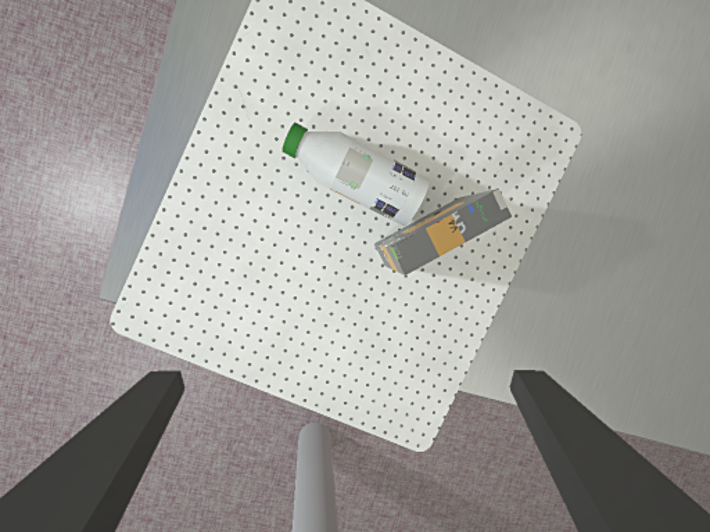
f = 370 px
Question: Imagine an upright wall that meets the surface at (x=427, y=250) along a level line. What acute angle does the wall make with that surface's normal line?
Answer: 0 deg

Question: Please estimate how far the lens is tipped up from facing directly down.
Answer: 8 deg

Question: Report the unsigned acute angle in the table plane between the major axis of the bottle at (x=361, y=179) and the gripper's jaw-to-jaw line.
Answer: 25 deg

